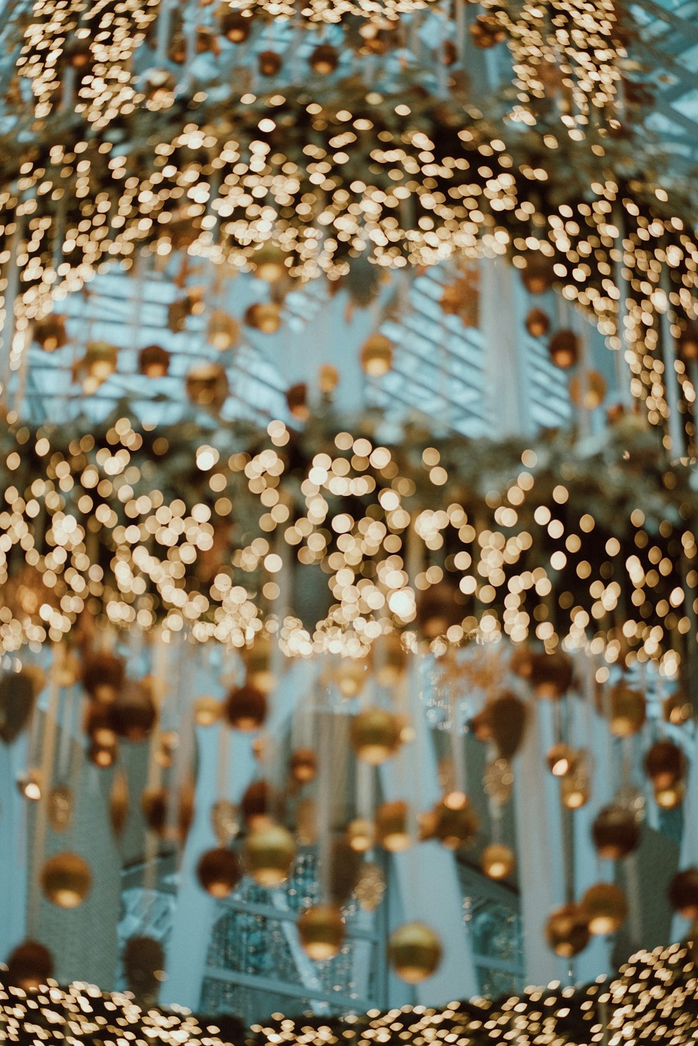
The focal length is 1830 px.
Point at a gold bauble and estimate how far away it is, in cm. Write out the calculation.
Position in the image: (269, 855)
Edge pixels: (267, 886), (272, 824)
Size in pixels = √((272 − 267)² + (886 − 824)²) = 62 px
Physical size ≈ 10.0 cm
Depth = focal length × physical size / size in pixels = 1830 × 10.0 / 62 = 295.2 cm
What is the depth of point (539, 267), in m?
3.24
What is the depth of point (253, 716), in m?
3.04
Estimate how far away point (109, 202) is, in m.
3.25
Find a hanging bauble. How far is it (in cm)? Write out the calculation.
Position in the image: (133, 712)
Edge pixels: (132, 681), (134, 742)
Size in pixels = √((134 − 132)² + (742 − 681)²) = 61 px
Physical size ≈ 10.0 cm
Depth = focal length × physical size / size in pixels = 1830 × 10.0 / 61 = 300.0 cm
